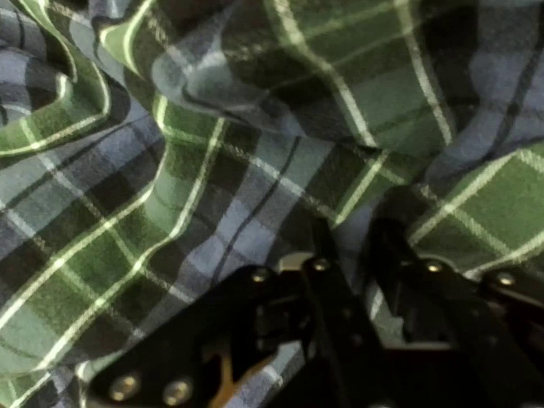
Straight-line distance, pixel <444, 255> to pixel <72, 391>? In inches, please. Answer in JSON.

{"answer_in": 9.7}

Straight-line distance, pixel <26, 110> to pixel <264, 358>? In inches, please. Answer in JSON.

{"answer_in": 9.0}

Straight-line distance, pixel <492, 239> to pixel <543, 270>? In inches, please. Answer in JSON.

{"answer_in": 0.7}

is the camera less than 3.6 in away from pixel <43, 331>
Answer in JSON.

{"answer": false}

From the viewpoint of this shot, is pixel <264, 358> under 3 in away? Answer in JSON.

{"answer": false}

